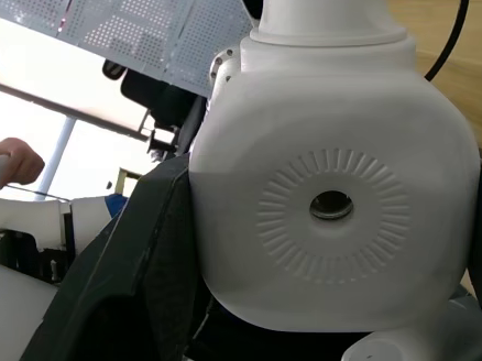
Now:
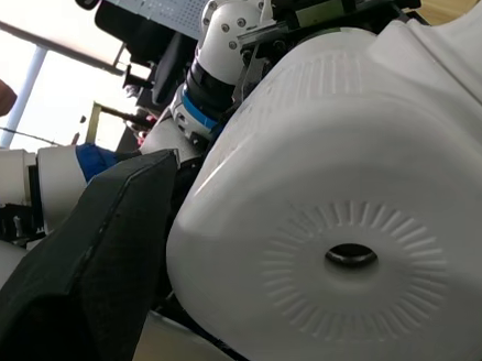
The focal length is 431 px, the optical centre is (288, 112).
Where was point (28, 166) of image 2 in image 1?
[63, 214]
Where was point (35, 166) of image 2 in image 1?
[70, 214]
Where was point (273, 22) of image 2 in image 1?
moved
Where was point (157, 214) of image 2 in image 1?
on the gripper
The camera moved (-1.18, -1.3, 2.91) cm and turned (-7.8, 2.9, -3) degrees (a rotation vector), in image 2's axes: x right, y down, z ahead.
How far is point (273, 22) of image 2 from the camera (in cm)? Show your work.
In image 1: it moved, so can't triangulate
Estimated depth ≈ 17.4 cm
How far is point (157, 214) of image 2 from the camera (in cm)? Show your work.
In image 1: it moves with the camera, so can't triangulate
Estimated depth ≈ 8.6 cm
